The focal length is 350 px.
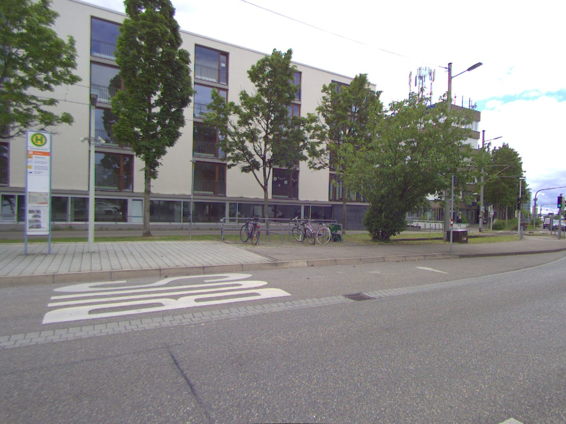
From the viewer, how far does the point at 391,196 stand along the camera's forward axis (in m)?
16.2

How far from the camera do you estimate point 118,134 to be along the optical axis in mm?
16963

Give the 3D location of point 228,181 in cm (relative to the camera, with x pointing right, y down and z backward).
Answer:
(-414, -225, -2662)

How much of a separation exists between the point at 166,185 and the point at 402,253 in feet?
58.4

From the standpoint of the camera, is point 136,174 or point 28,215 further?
point 136,174

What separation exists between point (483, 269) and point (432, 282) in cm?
310

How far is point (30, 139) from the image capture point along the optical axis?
29.8 ft

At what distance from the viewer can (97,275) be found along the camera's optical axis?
23.9 feet

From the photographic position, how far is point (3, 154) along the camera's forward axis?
22313 millimetres

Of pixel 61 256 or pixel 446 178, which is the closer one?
pixel 61 256

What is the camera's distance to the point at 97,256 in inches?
345

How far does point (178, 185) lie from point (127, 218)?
4167 mm

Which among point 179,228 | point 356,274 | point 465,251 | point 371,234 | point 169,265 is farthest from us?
point 179,228

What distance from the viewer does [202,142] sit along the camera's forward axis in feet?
92.9

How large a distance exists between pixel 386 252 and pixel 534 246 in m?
10.1

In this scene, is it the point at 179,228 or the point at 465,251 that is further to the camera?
the point at 179,228

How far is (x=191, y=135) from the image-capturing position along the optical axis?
83.0 ft

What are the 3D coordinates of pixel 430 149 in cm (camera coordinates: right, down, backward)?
(567, -230, -1326)

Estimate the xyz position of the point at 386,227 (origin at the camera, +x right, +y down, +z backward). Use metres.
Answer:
(4.83, 0.69, -16.13)

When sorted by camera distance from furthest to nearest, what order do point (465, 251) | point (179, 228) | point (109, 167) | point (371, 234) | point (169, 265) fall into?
point (109, 167)
point (179, 228)
point (371, 234)
point (465, 251)
point (169, 265)

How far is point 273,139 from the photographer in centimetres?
2316

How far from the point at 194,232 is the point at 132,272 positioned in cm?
1226

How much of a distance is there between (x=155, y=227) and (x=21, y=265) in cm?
1533
